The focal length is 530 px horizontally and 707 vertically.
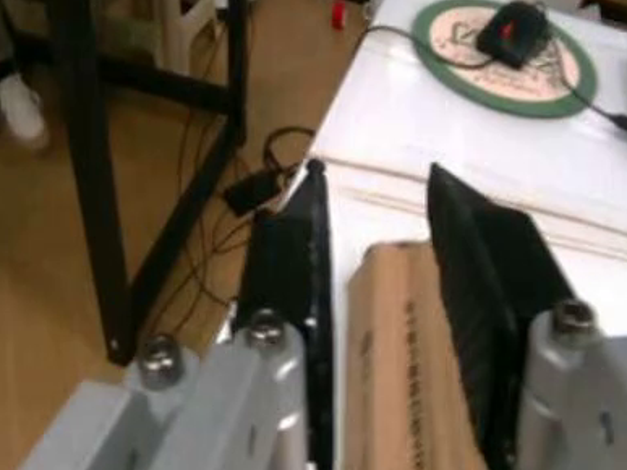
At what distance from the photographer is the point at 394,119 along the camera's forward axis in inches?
20.53

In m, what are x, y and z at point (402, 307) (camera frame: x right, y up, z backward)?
(0.056, -0.033, -0.328)

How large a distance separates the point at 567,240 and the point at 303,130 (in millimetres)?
1431

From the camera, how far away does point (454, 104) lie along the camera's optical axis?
0.546 m

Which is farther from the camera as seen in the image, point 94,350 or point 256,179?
point 256,179

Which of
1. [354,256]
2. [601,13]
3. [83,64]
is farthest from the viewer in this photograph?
[601,13]

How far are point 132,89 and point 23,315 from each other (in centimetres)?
80.4

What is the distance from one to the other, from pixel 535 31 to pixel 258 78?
149.3cm

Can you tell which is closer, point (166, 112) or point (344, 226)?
point (344, 226)

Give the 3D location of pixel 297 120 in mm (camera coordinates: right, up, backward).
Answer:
(-56, 305, -1857)

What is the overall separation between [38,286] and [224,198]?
51.9 centimetres

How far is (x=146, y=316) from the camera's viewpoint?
129.9 cm

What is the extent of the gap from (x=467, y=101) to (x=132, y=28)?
64.51 inches

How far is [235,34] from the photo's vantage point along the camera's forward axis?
1.552m

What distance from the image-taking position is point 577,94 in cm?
54.8

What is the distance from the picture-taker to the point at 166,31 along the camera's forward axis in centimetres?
187.0

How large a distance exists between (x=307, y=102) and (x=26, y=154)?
933 millimetres

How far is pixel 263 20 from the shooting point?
2297 mm

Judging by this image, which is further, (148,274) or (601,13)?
(601,13)

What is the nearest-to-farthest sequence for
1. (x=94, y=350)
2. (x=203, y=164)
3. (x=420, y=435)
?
(x=420, y=435), (x=94, y=350), (x=203, y=164)

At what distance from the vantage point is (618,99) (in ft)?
1.890

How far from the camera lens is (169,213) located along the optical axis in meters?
1.530

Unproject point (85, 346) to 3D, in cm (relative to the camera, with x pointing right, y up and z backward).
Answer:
(-54.0, -19.6, -126.1)
